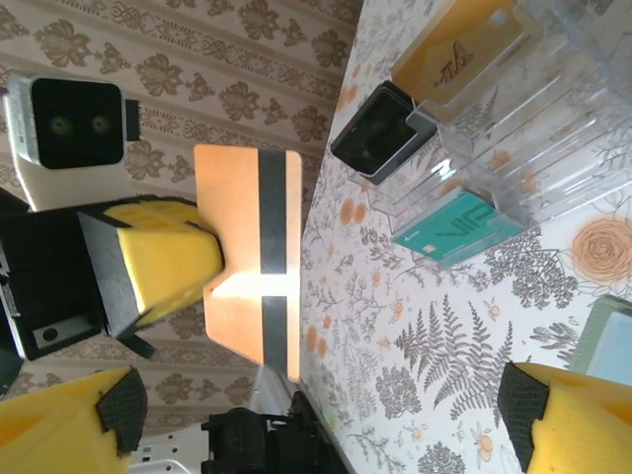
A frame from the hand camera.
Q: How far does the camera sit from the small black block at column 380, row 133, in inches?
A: 12.5 inches
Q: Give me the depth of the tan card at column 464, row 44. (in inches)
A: 9.7 inches
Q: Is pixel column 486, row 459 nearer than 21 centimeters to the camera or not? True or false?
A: False
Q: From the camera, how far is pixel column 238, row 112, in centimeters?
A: 68.5 centimeters
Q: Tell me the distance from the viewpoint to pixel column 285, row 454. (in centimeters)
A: 46.8 centimeters
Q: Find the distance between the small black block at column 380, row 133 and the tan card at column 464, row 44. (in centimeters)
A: 9.3 centimeters
